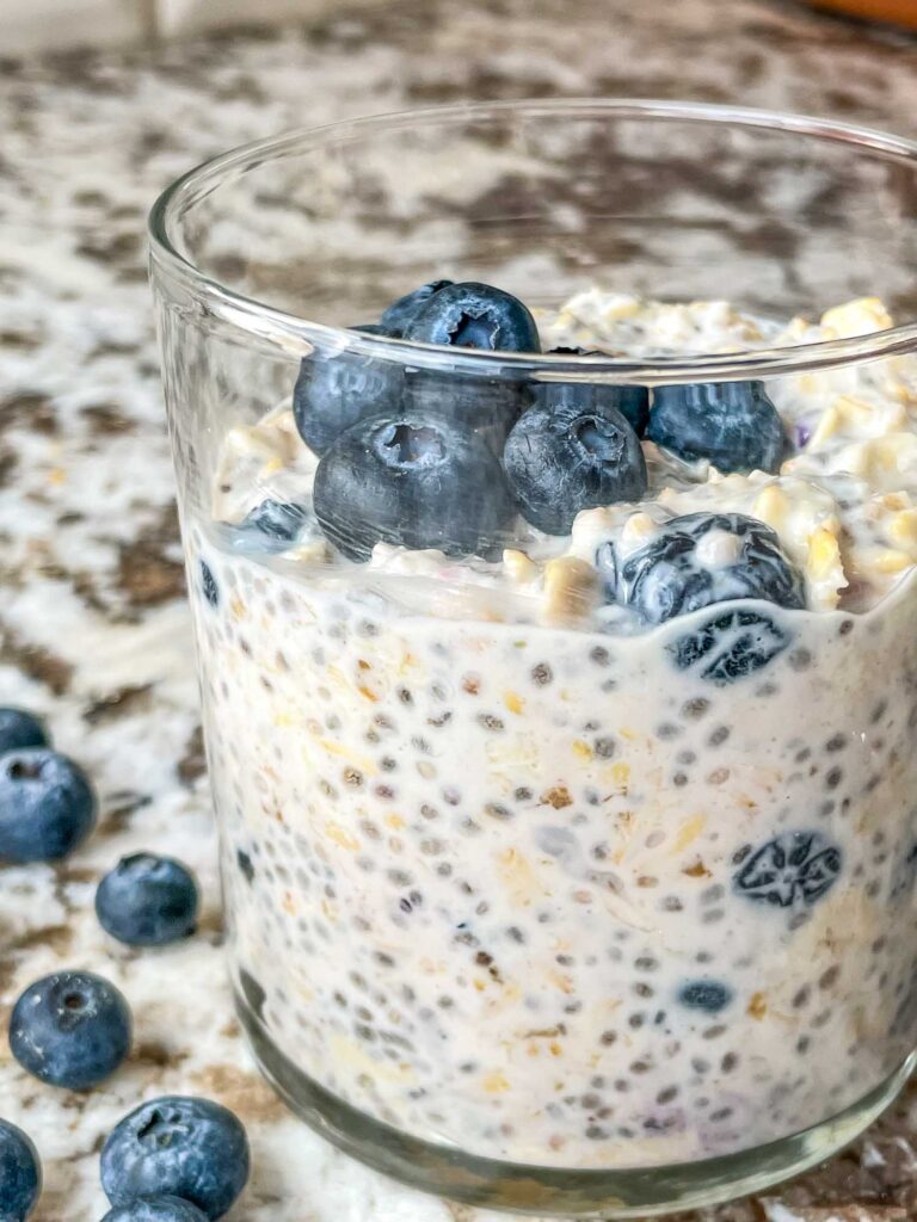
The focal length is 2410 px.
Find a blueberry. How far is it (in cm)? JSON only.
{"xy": [411, 487], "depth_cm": 23.3}
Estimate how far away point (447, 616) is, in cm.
23.1
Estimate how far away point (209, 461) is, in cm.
25.9
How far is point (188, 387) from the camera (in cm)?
25.4
